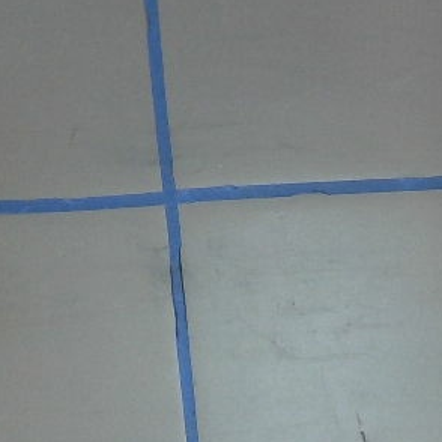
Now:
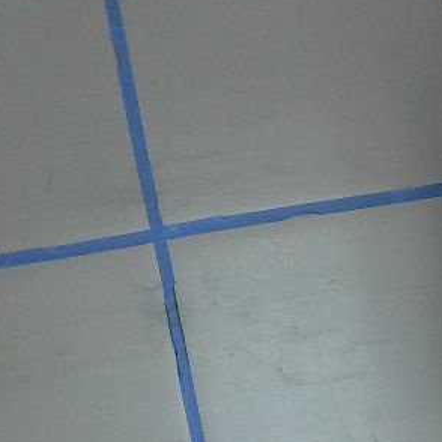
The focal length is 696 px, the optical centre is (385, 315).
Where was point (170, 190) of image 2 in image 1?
[186, 155]
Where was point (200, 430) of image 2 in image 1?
[192, 392]
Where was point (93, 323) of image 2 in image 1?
[101, 277]
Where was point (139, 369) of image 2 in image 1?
[139, 325]
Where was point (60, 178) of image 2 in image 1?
[83, 133]
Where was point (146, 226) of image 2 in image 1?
[159, 187]
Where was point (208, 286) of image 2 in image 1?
[212, 253]
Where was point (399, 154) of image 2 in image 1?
[412, 142]
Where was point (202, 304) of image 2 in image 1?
[205, 270]
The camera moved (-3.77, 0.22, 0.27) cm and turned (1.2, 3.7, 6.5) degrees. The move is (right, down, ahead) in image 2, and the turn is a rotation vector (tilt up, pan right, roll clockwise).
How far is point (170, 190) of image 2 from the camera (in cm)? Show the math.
Match in image 1: (186, 155)
Lens distortion: small
With the camera's turn undone = (186, 155) rotated by (-1.2, -3.7, -6.5) degrees = (121, 193)
Parallax in x = 121 - 170 = -49 px
Pixels from centre = 121 - 385 = -264 px
Depth = (focal length * move right - pixels from centre * move ahead) / parallax = (696 * (-3.77) - (-264) * 0.27) / (-49) = (-2623.92 - (-71.28)) / (-49) = -2552.64 / (-49) = 52.1 cm
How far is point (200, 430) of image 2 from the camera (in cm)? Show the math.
Match in image 1: (192, 392)
Lens distortion: small
With the camera's turn undone = (192, 392) rotated by (-1.2, -3.7, -6.5) degrees = (153, 433)
Parallax in x = 153 - 200 = -47 px
Pixels from centre = 153 - 385 = -232 px
Depth = (focal length * move right - pixels from centre * move ahead) / parallax = (696 * (-3.77) - (-232) * 0.27) / (-47) = (-2623.92 - (-62.64)) / (-47) = -2561.28 / (-47) = 54.5 cm
